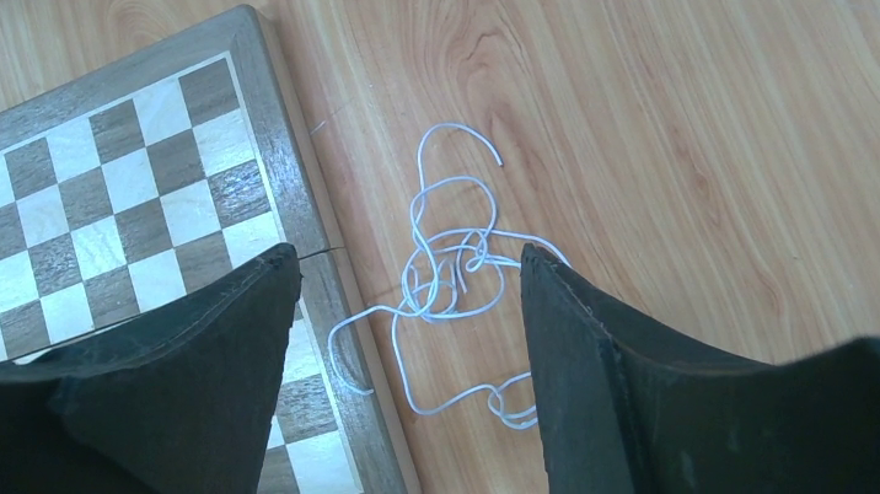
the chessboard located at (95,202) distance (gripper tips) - 23.6 centimeters
